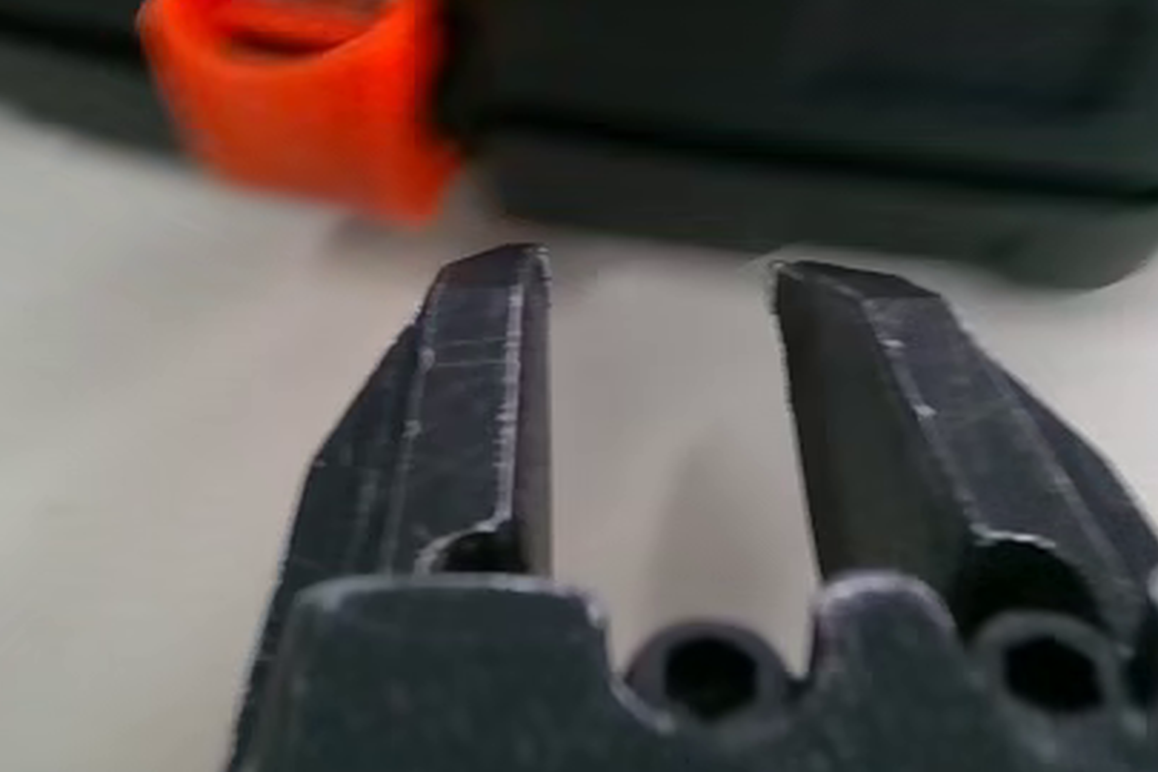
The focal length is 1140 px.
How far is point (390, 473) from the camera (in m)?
0.07
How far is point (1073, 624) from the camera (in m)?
0.06
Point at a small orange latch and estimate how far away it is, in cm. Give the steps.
Position in the image: (295, 72)
Endpoints: (149, 59), (429, 100)
Apparent size = sqrt((429 - 149)^2 + (100 - 59)^2) = 283 px
Real size: about 3.2 cm
Depth = focal length * real size / apparent size = 1140 * 3.2 / 283 = 12.9 cm
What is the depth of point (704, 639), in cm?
6.3
